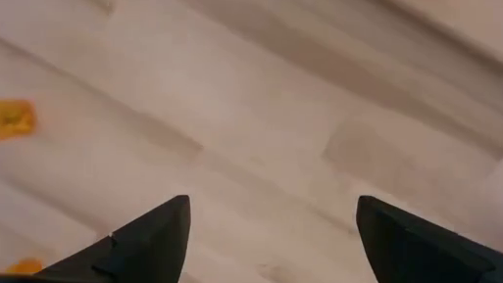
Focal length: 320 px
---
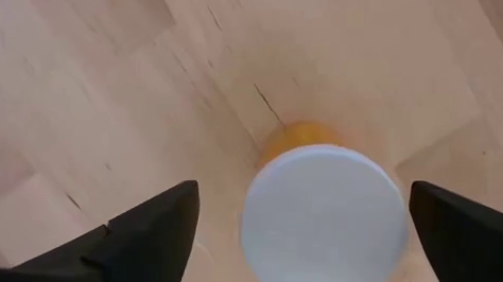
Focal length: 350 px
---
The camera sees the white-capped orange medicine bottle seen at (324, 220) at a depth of 8.7 cm.
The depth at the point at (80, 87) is 15.4 cm.
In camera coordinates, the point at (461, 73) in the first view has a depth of 29.3 cm.
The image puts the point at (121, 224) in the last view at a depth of 7.6 cm.
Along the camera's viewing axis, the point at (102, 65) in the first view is 31.3 cm out.
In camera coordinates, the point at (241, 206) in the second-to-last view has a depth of 32.1 cm.
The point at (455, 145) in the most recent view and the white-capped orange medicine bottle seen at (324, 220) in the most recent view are 9.7 cm apart.
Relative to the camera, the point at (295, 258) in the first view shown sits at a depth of 32.5 cm.
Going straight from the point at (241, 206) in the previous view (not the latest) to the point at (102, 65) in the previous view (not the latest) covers 19.8 cm.
